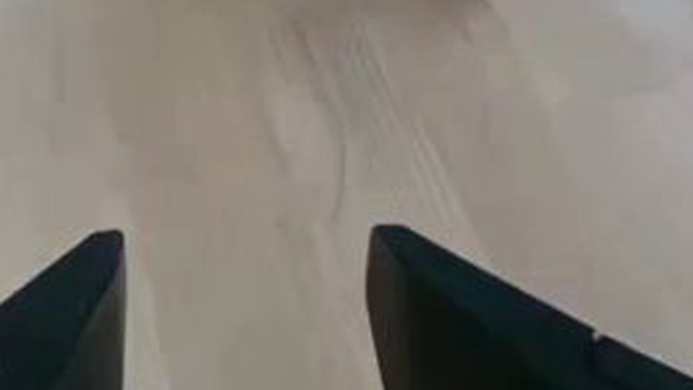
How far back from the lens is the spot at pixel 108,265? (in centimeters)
9.0 cm, roughly.
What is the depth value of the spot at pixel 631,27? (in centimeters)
The spot at pixel 631,27 sits about 32.4 cm away.
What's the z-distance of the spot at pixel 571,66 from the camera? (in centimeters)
The spot at pixel 571,66 sits about 30.2 cm away.
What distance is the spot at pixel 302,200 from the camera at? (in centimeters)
It's roughly 23.8 cm from the lens.
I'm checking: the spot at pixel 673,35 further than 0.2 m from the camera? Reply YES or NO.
YES.
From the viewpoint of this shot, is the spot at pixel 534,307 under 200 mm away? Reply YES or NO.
YES.
